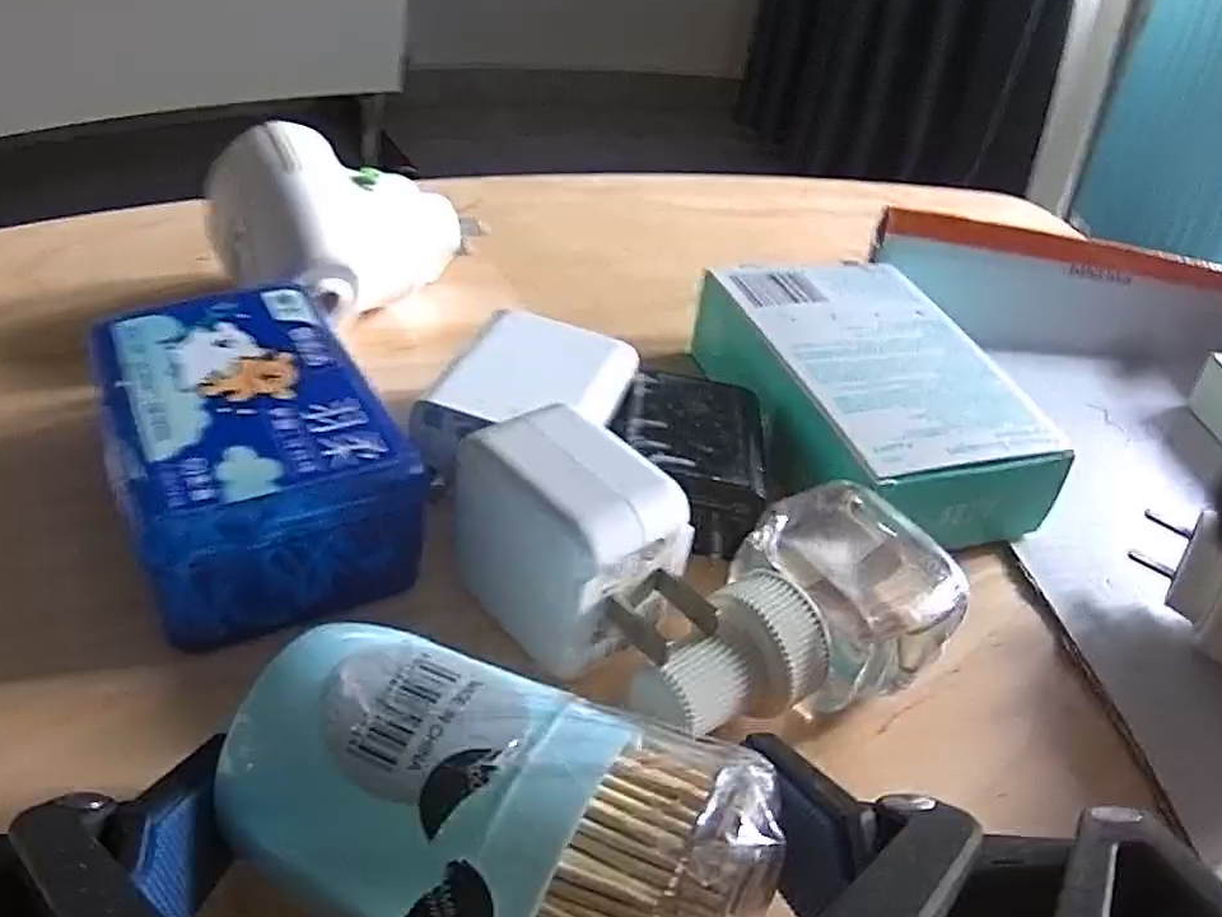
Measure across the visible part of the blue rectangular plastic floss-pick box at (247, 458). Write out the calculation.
Real size ≈ 5.8 cm
Edges: (115, 496), (390, 417)
Size in pixels = √((390 − 115)² + (496 − 417)²) = 286 px
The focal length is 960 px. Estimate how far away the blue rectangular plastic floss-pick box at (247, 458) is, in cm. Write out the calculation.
Distance = focal length × real size / size in pixels = 960 × 5.8 / 286 = 19.5 cm
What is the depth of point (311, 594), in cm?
18.7
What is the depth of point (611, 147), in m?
1.373
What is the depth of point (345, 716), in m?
0.119
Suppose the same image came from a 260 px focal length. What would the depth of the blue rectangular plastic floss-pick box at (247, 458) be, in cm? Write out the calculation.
Distance = focal length × real size / size in pixels = 260 × 5.8 / 286 = 5.3 cm
